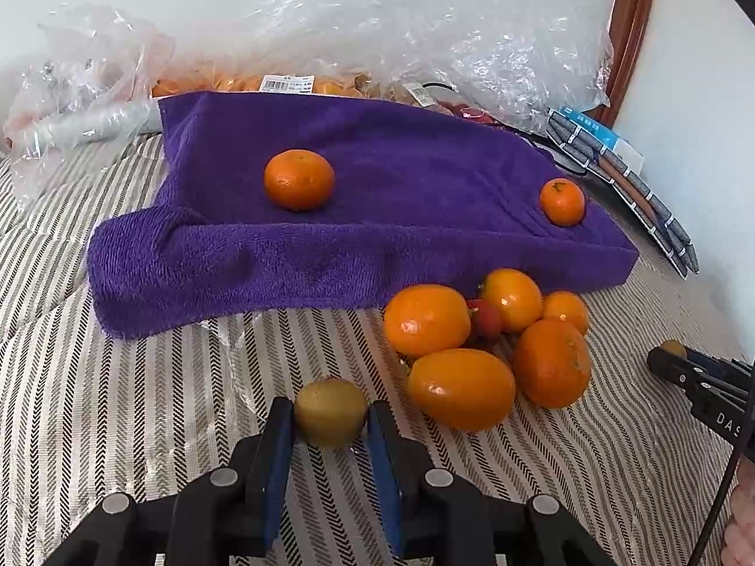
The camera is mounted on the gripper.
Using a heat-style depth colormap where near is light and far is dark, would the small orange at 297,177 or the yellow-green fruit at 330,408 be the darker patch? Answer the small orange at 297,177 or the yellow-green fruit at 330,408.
the small orange
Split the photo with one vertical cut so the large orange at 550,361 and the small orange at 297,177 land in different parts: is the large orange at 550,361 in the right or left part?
right
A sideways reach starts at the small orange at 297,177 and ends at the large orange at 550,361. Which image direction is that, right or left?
right
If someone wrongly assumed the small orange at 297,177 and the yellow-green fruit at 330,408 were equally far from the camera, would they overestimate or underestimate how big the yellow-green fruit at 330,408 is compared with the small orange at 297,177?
overestimate
